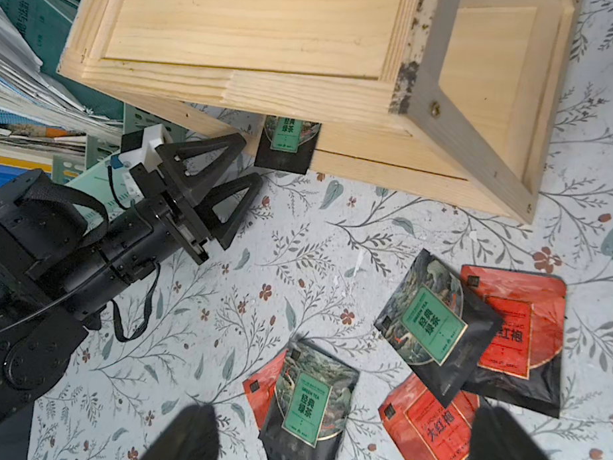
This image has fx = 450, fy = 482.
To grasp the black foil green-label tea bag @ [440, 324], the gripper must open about 8.8 cm.
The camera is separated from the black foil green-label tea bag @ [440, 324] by 36.2 cm.
